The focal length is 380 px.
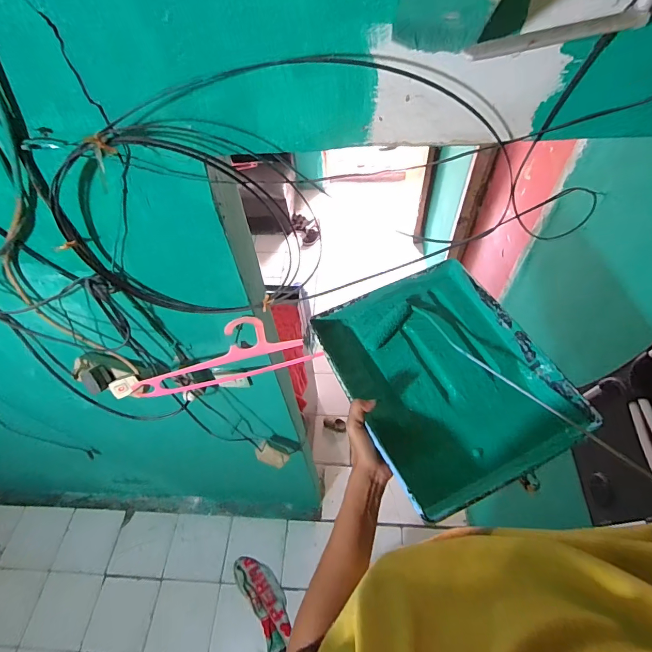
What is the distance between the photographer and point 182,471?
2156 millimetres

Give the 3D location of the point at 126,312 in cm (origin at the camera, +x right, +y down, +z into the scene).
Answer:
(-37.3, -2.6, 70.3)

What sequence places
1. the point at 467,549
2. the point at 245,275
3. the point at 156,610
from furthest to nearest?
the point at 156,610 → the point at 245,275 → the point at 467,549

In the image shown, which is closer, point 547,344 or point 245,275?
point 245,275

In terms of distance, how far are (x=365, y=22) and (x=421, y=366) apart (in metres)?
0.44

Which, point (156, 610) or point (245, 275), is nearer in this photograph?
point (245, 275)

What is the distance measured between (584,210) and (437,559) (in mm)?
1116

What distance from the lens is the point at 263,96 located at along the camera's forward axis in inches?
16.05

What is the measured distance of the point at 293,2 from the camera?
0.34 meters

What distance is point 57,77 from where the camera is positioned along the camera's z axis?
0.40 metres

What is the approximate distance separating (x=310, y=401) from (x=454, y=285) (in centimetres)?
160.8

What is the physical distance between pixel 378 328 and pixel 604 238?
0.75m

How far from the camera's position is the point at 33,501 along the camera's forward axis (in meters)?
2.11

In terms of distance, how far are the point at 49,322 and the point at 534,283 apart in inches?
56.47

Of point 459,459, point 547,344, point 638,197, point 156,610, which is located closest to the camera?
point 459,459

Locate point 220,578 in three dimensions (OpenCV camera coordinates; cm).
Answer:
(-53.4, 127.7, 190.0)

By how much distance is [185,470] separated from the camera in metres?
2.15

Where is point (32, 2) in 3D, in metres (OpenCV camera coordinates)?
(-0.269, -0.297, 0.345)

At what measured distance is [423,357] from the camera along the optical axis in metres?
0.61

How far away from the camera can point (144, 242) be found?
0.59 metres

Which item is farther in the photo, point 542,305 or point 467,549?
point 542,305

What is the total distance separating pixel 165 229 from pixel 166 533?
202.9cm

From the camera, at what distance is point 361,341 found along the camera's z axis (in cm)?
61.6
